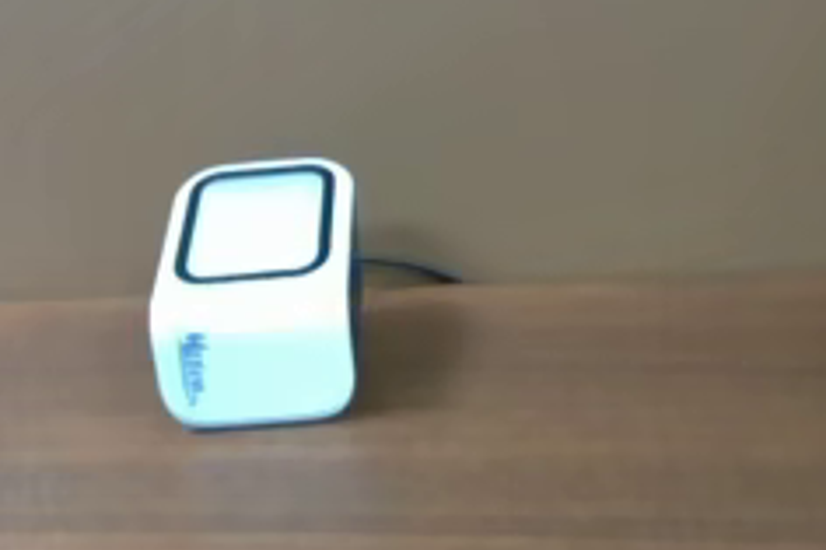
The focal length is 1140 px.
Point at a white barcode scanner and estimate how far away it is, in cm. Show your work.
Pixel: (257, 296)
Opposite edges: (153, 298), (356, 289)
Apparent size = sqrt((356 - 153)**2 + (298 - 289)**2) = 203 px
Real size ~ 9.2 cm
Depth = focal length * real size / apparent size = 1140 * 9.2 / 203 = 51.7 cm
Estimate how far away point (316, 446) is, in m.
0.50
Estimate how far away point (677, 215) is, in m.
0.62
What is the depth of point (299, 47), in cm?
59.6
